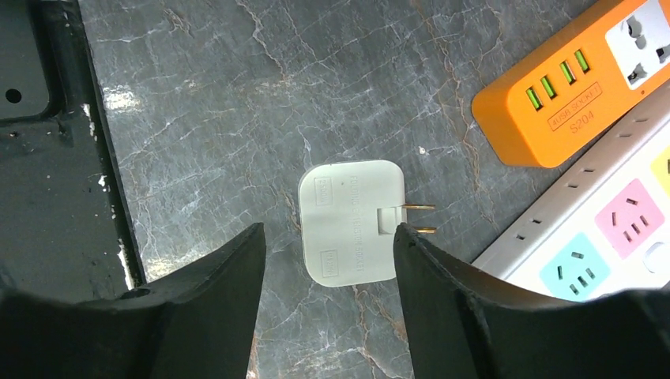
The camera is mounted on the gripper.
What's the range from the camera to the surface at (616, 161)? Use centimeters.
18.1 cm
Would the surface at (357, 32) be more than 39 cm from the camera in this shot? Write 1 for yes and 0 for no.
0
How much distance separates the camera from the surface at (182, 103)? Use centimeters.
17.2 cm
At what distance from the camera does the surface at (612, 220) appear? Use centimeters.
18.2 cm
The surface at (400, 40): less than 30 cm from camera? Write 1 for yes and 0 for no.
1
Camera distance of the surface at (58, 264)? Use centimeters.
17.2 cm
